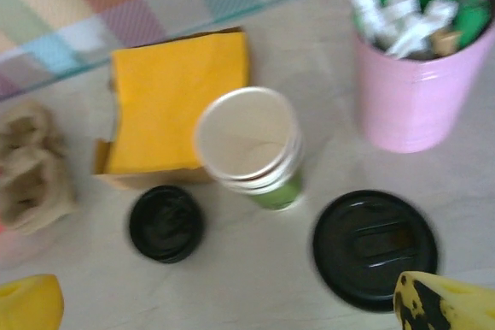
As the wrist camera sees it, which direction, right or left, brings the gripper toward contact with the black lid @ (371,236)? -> Right
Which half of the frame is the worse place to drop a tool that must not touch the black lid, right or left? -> Right
